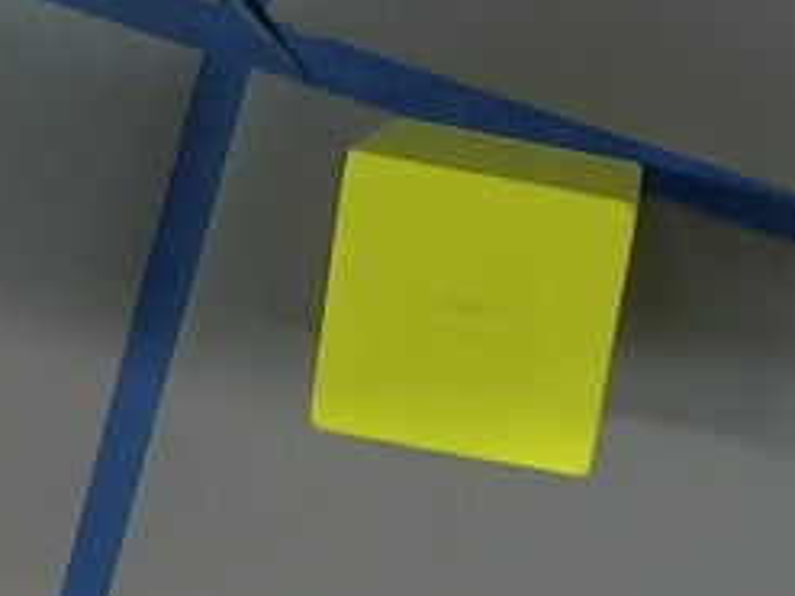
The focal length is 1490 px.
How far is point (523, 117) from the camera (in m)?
0.289
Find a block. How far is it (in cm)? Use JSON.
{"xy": [481, 246], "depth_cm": 23.8}
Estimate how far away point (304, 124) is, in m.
0.290
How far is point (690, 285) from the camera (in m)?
0.293
